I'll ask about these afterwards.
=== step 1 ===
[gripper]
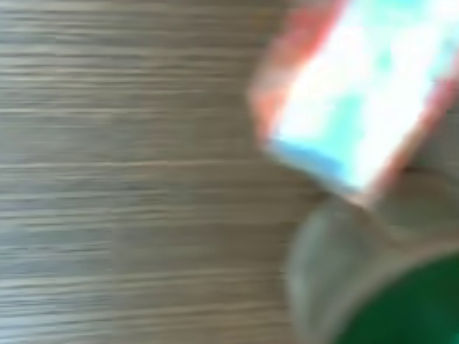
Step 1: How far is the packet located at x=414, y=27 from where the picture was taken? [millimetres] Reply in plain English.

104 mm, roughly.

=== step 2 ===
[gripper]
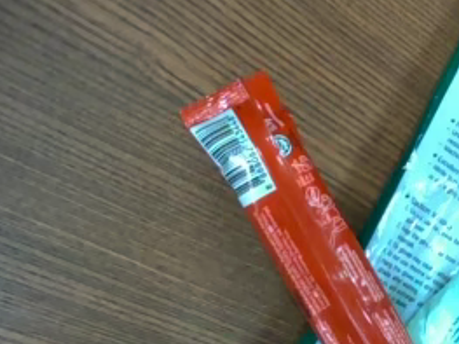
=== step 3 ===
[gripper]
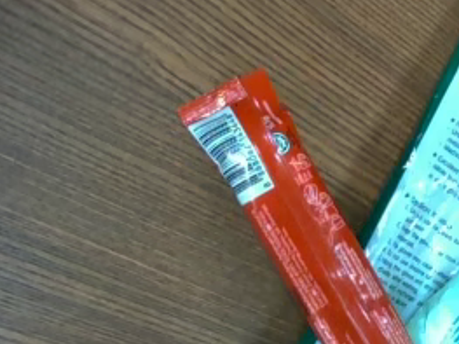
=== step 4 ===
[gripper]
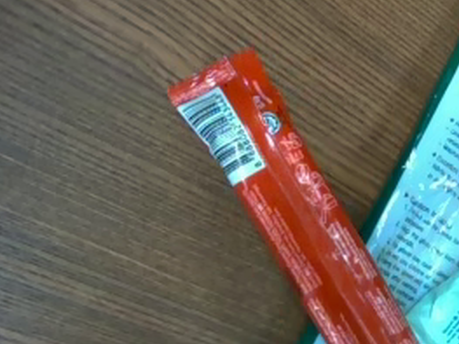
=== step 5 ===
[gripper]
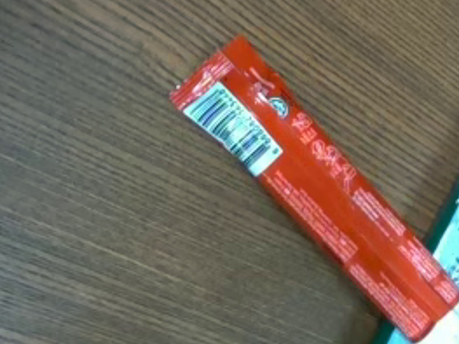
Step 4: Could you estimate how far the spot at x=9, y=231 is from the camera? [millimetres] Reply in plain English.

Its depth is about 191 mm.

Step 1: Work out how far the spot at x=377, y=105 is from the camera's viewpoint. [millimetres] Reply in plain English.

I'd say 108 mm.

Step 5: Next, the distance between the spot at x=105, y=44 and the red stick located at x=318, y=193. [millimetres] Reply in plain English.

84 mm

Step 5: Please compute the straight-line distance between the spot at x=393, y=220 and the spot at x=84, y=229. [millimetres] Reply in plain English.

It comes to 105 mm.

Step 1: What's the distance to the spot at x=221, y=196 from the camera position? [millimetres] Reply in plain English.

Estimated at 169 mm.

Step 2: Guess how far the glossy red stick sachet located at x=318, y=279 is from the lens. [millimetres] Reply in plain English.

Somewhere near 187 mm.

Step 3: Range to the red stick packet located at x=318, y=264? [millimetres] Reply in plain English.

The depth is 188 mm.

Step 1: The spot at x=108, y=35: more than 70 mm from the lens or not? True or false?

True

